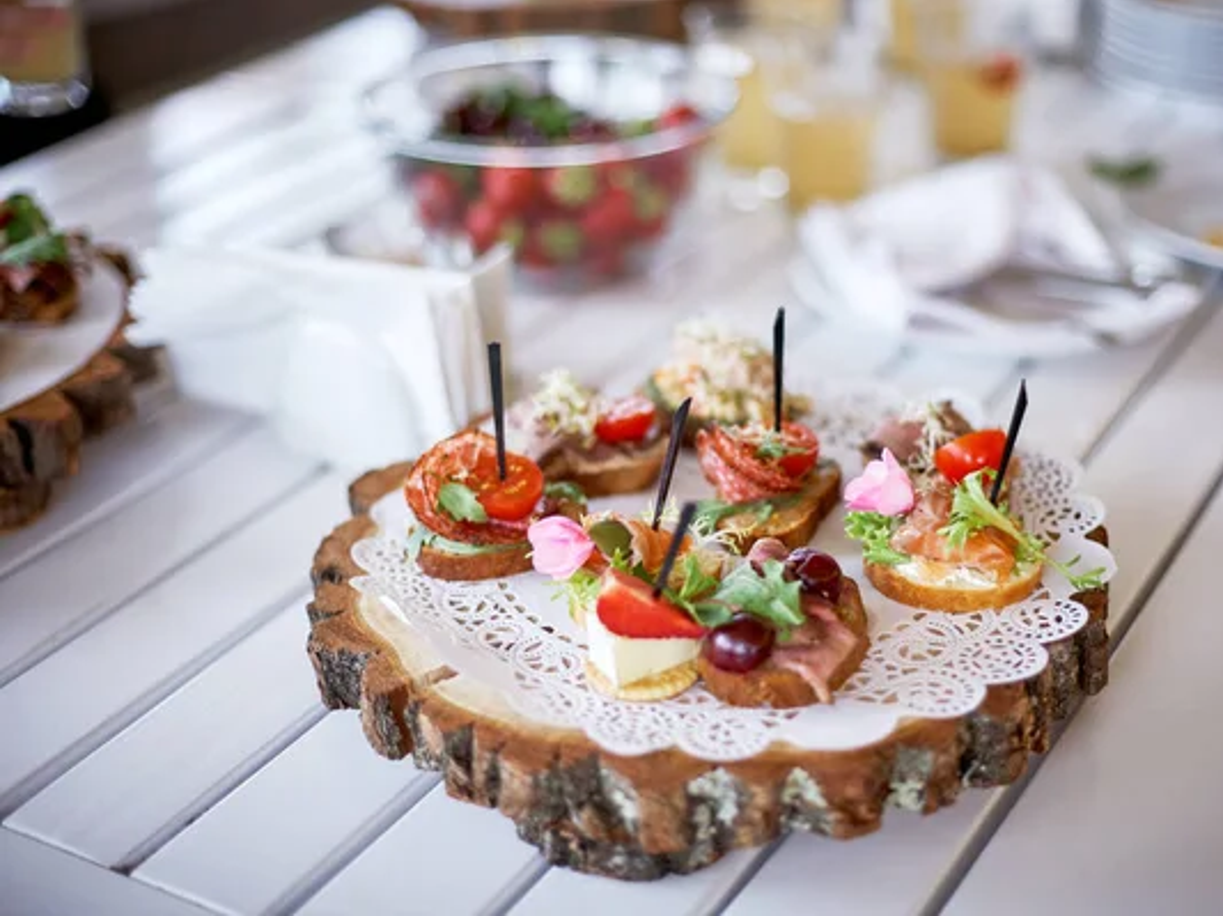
Input: Please tell me how long the white paper doily seen at x=698, y=722 is.
Output: 1 foot.
Input: Is the glass bowl of strawberries seen at x=551, y=145's width under 0.3 feet?
Output: Nope.
Input: Farther one, the white paper doily seen at x=698, y=722 or the glass tumbler seen at x=831, y=122?
Output: The glass tumbler.
Input: Which is larger when measured along its greatest length, the glass tumbler seen at x=831, y=122 or the white folded cloth seen at x=974, y=244?
Output: The white folded cloth.
Input: I'm wondering whether the glass tumbler seen at x=831, y=122 is less wide than 0.5 feet.
Output: Yep.
